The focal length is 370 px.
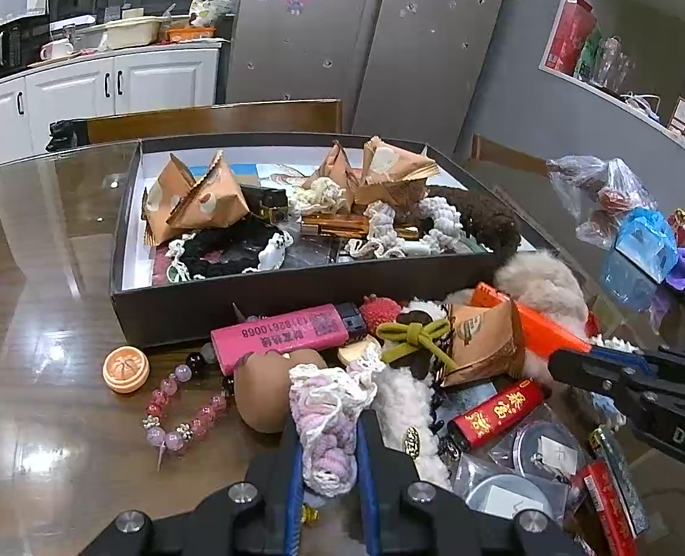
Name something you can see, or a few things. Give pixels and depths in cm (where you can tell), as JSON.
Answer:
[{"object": "pink-and-white knitted scrunchie", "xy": [326, 416], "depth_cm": 10.4}, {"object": "dark open box", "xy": [281, 295], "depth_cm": 18.3}, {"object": "table stand white kitchen cabinets", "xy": [101, 91], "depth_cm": 116.3}, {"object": "bead bracelet", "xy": [185, 404]}, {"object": "red lighter", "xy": [497, 410], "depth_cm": 17.2}, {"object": "grey fridge", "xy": [371, 14], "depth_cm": 98.6}]

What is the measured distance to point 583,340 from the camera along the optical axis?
0.603 ft

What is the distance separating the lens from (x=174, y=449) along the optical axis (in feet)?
0.436

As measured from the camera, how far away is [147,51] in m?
1.148

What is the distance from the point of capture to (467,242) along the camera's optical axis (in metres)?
0.239

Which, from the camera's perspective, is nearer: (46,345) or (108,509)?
(108,509)

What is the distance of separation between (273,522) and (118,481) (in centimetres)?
10.1

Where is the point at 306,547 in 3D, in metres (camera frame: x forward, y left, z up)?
(0.115, 0.013, -0.104)

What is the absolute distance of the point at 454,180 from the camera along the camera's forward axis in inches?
14.73

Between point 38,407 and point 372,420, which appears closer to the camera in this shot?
point 372,420

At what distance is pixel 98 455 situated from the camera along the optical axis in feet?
0.403

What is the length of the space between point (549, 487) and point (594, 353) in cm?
7.4

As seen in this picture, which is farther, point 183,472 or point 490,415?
point 490,415

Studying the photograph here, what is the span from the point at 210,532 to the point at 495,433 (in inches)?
5.97

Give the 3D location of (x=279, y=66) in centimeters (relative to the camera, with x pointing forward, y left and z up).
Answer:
(104.2, 19.5, 69.3)

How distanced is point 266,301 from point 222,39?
1.589m

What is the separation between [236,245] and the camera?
0.737 feet

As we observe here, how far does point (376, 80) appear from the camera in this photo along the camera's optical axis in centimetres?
115.0
